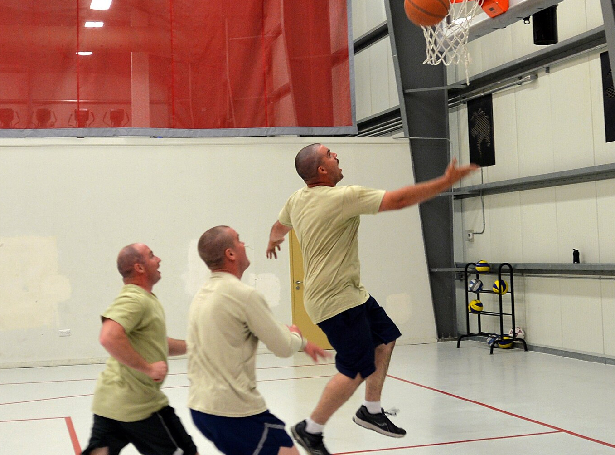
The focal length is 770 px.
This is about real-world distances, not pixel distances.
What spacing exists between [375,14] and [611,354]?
988 cm

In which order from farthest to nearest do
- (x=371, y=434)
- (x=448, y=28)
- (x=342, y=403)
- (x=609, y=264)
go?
1. (x=609, y=264)
2. (x=448, y=28)
3. (x=371, y=434)
4. (x=342, y=403)

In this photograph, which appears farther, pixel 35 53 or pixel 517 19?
pixel 35 53

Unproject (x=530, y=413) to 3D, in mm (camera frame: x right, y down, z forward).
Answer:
(2359, 1961, 8018)

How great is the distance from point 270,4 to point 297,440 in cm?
1111

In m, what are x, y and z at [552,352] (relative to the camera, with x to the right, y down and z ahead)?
(4.02, 2.05, 12.48)

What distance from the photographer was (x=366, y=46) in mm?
18507

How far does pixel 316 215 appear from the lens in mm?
5150

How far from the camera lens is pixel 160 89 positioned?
14.2 m

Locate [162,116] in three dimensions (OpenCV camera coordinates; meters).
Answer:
(-2.60, -1.99, 14.21)

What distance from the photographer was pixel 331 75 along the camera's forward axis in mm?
14842

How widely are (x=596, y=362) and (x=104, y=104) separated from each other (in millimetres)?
9358

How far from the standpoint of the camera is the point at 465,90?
14.8 metres

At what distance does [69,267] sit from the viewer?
1365 cm

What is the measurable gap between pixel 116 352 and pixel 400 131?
14148mm

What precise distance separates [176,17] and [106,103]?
203cm

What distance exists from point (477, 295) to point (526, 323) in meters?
1.40

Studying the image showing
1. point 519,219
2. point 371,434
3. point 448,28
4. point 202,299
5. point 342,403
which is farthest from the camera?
point 519,219

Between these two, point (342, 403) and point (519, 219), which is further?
point (519, 219)

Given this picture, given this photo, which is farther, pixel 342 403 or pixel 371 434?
pixel 371 434

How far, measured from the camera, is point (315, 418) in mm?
5180

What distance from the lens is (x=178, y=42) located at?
14301 millimetres

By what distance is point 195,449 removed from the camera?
448 cm
